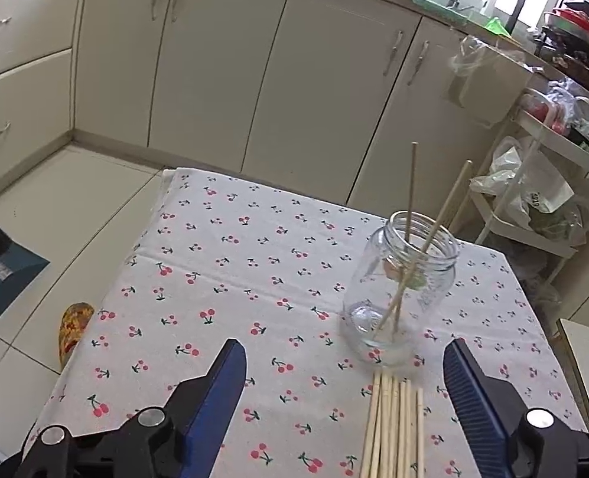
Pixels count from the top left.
Determine whether the surface at <586, 186> is positioned farther from the camera than the surface at <257, 221>. Return JSON.

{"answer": true}

Compute the depth of the surface at <412, 223> in camera coordinates. Measure in meters. Return JSON.

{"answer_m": 0.302}

What's the depth to the surface at <494, 160> in meters? Return JSON.

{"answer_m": 0.881}

Estimate the real-world distance between the surface at <69, 56> and the surface at <412, 223>. Measure in meters. Return JSON.

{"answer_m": 1.344}

distance the surface at <184, 245> and the surface at <586, 186>
Measure in meters. Return JSON.

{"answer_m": 1.079}

